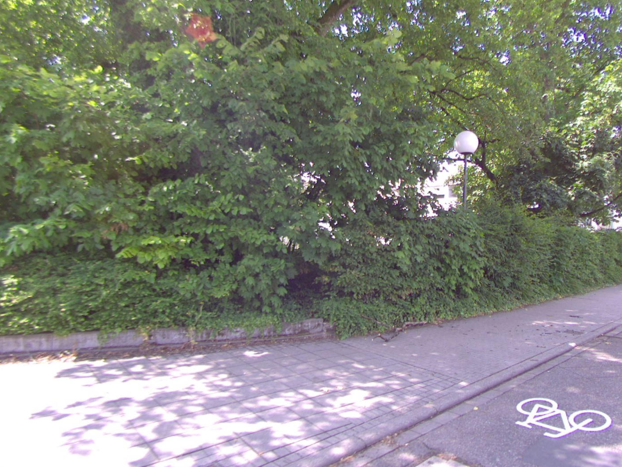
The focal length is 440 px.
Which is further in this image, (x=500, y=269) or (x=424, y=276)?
(x=500, y=269)

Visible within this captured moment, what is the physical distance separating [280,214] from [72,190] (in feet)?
8.53

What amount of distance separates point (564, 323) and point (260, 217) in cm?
598

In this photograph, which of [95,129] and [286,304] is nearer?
[95,129]

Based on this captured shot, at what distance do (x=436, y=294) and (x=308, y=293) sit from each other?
2700 mm

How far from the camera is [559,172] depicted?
15099 millimetres

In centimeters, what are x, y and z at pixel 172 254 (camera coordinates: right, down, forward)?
(-178, 26, 577)

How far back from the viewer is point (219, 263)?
239 inches

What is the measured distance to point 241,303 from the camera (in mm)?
6591

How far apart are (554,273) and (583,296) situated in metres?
0.99

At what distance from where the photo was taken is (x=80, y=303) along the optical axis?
5.34 m

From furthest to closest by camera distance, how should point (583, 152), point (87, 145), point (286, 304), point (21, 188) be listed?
point (583, 152) > point (286, 304) > point (87, 145) > point (21, 188)

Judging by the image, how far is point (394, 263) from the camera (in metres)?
7.22

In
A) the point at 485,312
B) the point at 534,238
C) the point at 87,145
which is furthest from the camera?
the point at 534,238

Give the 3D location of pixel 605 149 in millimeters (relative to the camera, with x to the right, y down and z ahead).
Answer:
(9730, -2644, 14143)

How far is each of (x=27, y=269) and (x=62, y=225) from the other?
0.64 meters

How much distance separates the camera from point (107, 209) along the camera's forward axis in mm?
5412

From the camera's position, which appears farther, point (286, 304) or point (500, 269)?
point (500, 269)

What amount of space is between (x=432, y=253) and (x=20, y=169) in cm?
651

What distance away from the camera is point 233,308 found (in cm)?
635

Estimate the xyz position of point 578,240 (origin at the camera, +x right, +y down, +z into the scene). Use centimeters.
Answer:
(807, 21, 1291)

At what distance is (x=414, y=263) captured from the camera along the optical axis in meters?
7.64

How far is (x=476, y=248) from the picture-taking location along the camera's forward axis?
334 inches
